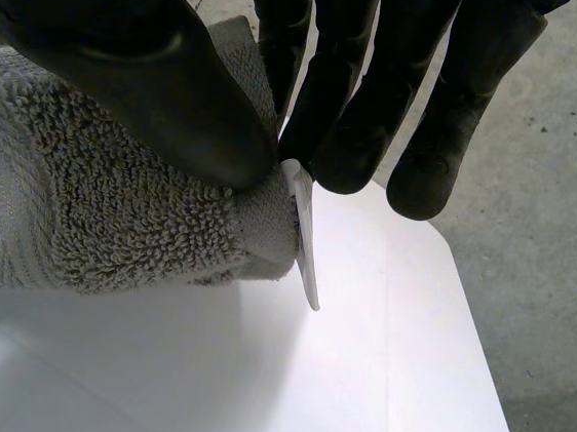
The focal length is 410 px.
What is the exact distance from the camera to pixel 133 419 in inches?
6.13

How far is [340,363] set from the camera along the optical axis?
0.830 feet

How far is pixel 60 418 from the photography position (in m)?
0.141

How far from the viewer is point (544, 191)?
0.612 meters

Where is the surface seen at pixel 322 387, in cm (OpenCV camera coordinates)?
(2.0, 9.8, 22.9)

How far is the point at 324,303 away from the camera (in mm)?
291

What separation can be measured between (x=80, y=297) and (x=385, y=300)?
0.249 metres

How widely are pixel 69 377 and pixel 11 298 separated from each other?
4.1cm

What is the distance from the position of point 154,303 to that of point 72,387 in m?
0.057

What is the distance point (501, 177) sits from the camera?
24.33 inches

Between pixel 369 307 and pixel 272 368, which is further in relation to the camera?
pixel 369 307

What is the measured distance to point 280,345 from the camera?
234 millimetres

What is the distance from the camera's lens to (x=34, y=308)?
16.4cm

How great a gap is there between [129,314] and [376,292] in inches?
8.68

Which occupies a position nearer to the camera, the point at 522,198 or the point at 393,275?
the point at 393,275

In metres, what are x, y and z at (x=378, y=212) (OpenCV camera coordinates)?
(0.116, -0.004, 0.523)

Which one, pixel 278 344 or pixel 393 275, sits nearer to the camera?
pixel 278 344
